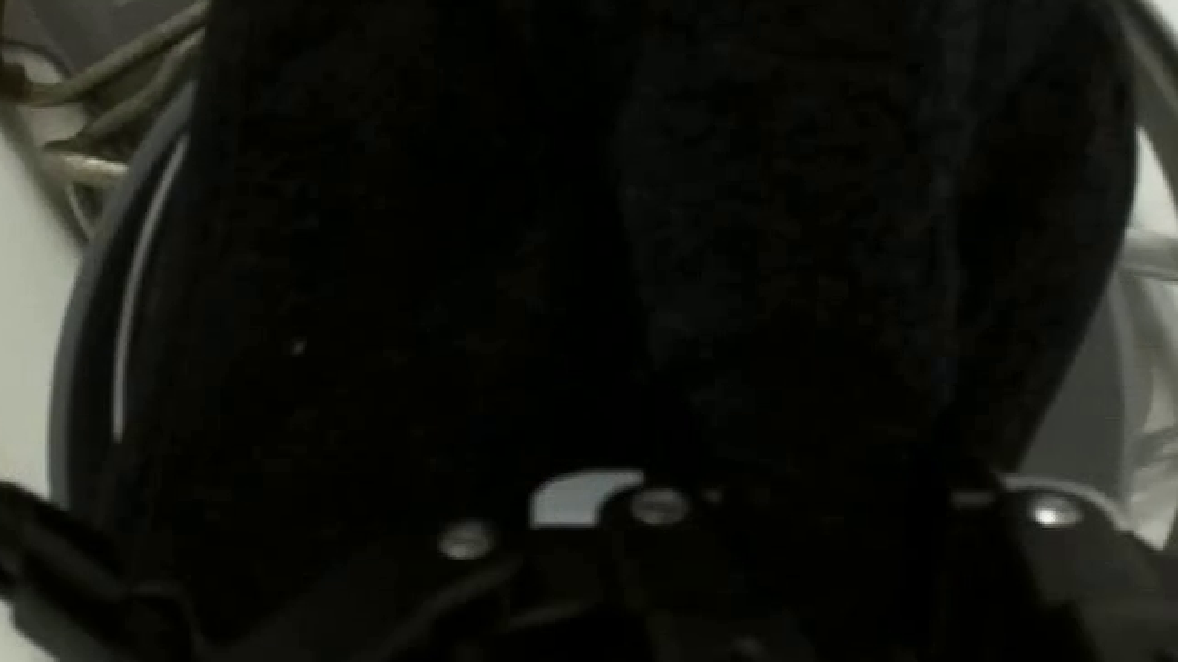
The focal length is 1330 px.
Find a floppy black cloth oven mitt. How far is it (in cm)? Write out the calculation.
Position in the image: (648, 198)
Endpoints: (201, 89), (1098, 293)
Apparent size = √((1098 − 201)² + (293 − 89)²) = 920 px
Real size ≈ 10.6 cm
Depth = focal length × real size ÷ apparent size = 1330 × 10.6 ÷ 920 = 15.3 cm
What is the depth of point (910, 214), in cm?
14.1
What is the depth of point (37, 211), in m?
0.304
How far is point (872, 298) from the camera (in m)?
0.143
